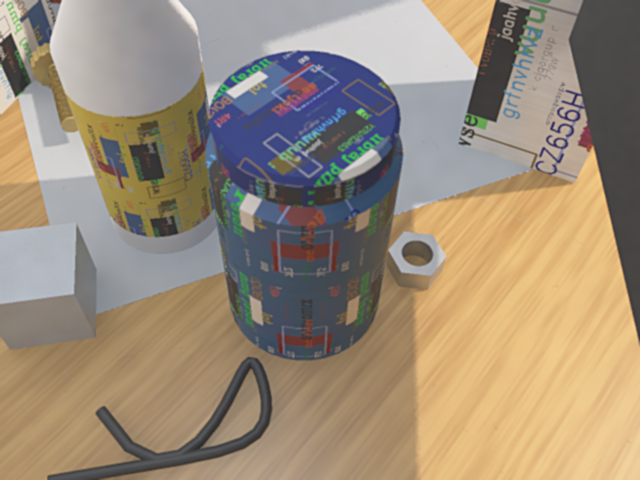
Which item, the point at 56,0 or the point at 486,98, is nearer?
the point at 486,98

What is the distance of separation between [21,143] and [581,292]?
327 millimetres

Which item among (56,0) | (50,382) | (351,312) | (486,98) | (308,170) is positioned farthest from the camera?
(56,0)

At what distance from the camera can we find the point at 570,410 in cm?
32.0

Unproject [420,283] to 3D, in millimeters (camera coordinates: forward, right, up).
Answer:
(353, 51, -22)

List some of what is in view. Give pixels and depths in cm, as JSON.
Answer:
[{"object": "nut", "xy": [420, 249], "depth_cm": 36.4}]

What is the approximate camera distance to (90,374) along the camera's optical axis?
1.068 ft

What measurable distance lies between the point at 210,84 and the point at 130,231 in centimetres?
13.4

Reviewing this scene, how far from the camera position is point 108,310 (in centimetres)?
34.6

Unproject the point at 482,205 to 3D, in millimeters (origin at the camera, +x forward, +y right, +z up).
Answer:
(391, 91, 19)

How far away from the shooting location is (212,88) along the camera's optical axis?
1.452ft

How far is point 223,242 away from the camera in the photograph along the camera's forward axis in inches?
11.10

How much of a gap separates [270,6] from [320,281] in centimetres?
29.1

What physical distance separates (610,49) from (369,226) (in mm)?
123

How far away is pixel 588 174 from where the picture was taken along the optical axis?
40.6cm

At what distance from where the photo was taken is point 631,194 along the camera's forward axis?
249 millimetres

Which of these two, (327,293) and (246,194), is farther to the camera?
(327,293)

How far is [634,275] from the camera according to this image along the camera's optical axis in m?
0.242
